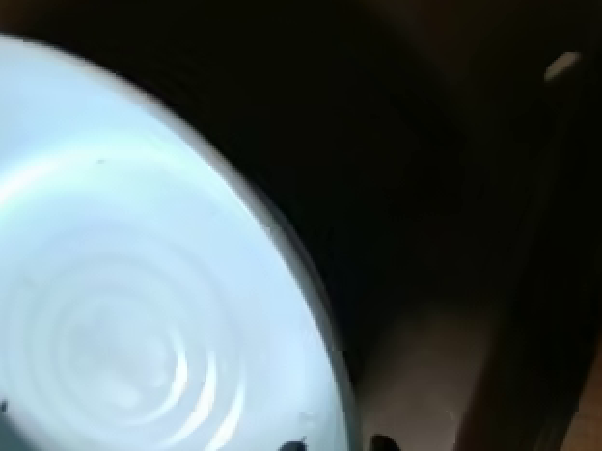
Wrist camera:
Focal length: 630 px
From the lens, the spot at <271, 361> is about 13 centimetres away.
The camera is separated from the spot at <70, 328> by 13 centimetres.
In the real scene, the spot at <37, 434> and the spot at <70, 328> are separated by 3 centimetres, point to point.
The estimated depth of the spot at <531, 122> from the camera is 12 centimetres.
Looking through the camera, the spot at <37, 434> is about 14 centimetres away.
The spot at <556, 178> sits 12 centimetres from the camera.
